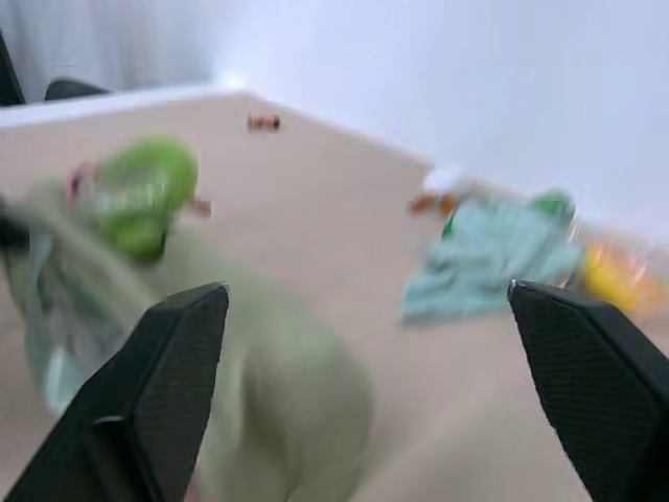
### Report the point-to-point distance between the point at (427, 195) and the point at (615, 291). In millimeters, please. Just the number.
273

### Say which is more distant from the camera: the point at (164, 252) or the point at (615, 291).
point at (615, 291)

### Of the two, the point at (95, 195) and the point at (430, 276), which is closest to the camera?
point at (95, 195)

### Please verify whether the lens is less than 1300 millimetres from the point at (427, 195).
Yes

